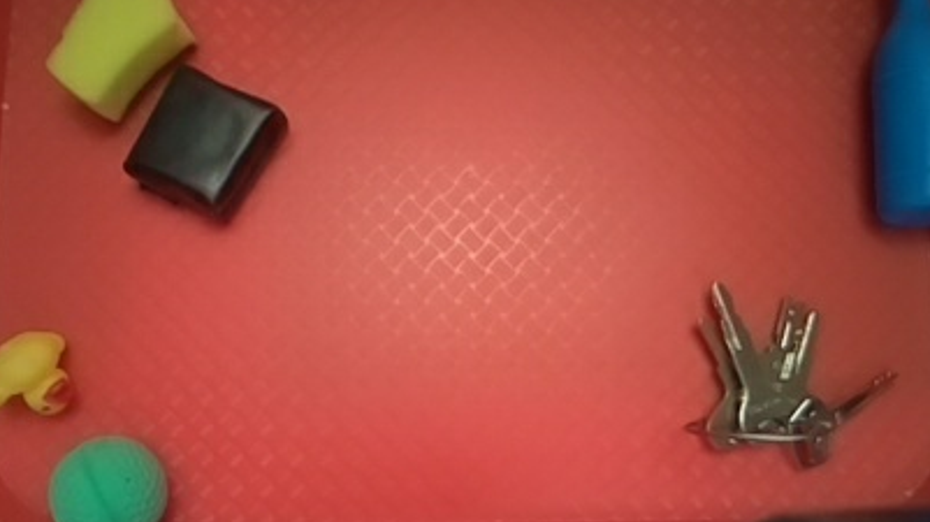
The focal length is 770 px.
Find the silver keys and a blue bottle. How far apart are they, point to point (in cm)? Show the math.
Silver keys: pixel (771, 381), depth ≈ 29.2 cm
Blue bottle: pixel (921, 93), depth ≈ 27.8 cm
Difference in the image plane ≈ 12.2 cm
Depth difference = 29.2 − 27.8 = 1.4 cm
Straight-line distance = √(difference in the image plane² + depth difference²) = √(12.2² + 1.4²) = 12.3 cm
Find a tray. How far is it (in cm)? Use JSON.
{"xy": [448, 212], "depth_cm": 29.8}
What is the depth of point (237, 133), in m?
0.28
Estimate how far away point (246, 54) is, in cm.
30.2
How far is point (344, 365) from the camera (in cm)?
29.2
